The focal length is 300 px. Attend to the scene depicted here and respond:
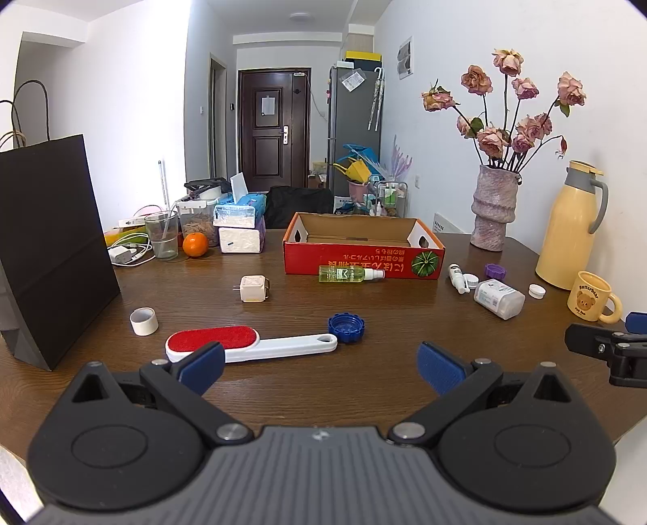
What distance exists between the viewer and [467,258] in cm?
73.0

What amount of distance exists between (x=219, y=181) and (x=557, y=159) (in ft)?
3.411

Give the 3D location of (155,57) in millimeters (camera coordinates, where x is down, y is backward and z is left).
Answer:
(-2064, -2056, 1613)

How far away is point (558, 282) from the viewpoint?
57.6 cm

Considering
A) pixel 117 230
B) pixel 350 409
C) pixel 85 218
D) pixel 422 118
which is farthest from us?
pixel 422 118

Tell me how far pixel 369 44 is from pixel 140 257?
151.20 inches

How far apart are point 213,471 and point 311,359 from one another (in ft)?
1.174

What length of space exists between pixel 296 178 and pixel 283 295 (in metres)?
4.644

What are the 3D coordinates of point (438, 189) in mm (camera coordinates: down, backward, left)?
(-492, -1720, -719)

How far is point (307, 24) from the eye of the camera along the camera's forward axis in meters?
3.224

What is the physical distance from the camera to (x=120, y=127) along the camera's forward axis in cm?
231.5

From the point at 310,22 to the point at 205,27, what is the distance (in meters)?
1.543

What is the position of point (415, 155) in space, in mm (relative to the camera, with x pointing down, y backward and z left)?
(-863, -2096, -703)

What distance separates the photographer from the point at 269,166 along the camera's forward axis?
4768 mm

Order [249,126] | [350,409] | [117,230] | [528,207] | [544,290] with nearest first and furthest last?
[350,409] → [544,290] → [117,230] → [528,207] → [249,126]

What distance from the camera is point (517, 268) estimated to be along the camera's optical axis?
0.680 meters

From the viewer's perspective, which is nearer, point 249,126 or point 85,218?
point 85,218

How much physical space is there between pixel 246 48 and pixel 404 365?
17.101 ft

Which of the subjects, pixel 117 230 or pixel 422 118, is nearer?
pixel 117 230

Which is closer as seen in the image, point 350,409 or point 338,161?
point 350,409

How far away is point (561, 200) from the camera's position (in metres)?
0.543

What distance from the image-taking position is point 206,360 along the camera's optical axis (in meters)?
0.119

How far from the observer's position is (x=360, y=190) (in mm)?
2831
